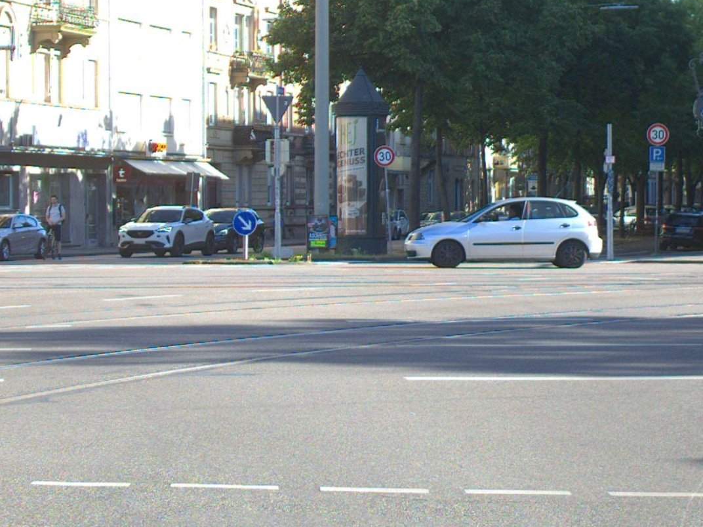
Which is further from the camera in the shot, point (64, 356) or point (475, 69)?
point (475, 69)

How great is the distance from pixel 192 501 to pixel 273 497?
39cm

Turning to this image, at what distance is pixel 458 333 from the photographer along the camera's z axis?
72.2ft

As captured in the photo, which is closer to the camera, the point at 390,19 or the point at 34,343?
the point at 34,343

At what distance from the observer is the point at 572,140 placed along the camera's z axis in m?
79.6

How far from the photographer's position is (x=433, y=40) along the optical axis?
6779cm

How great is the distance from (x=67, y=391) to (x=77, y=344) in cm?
465

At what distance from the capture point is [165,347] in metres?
19.8

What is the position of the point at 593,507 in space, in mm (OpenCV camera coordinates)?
(1133, 1133, 10570)

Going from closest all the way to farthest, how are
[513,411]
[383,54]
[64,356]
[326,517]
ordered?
[326,517] < [513,411] < [64,356] < [383,54]

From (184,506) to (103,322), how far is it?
1342cm

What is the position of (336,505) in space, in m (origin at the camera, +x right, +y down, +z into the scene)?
(-0.07, 1.12, 10.45)

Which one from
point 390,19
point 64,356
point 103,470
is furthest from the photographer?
point 390,19

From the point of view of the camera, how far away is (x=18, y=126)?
77.2 meters

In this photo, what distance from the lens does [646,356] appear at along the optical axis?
63.5 ft

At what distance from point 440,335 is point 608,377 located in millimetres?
4434

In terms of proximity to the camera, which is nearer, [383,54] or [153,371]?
[153,371]

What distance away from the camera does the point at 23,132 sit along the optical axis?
254ft

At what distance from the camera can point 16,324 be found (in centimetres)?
2370

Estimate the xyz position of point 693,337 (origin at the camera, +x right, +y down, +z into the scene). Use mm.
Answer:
(3273, 700, 21584)

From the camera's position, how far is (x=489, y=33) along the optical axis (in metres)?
68.3

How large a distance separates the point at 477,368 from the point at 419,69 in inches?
2083

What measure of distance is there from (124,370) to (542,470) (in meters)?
6.13
